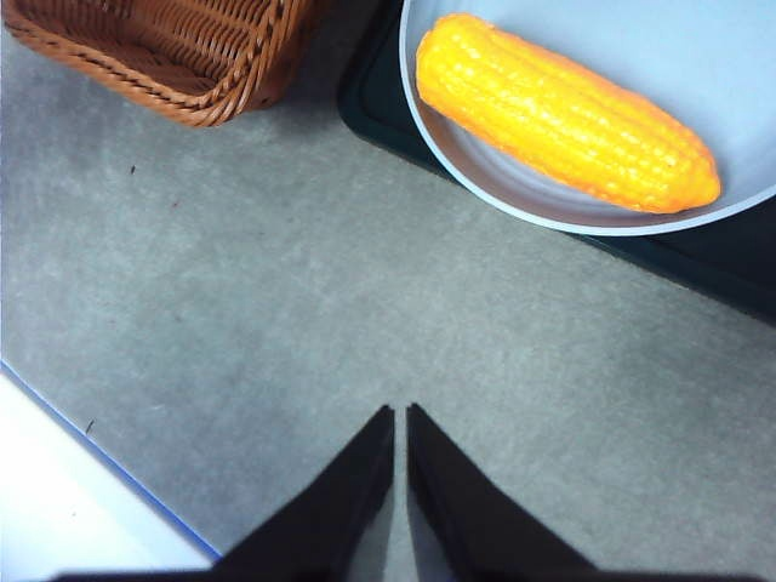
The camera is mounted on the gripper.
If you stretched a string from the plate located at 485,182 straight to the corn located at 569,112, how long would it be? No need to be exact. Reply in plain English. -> The distance is about 5 cm.
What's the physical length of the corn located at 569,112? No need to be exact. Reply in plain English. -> Estimated 13 cm.
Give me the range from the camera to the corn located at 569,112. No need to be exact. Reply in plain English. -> I'd say 21 cm.
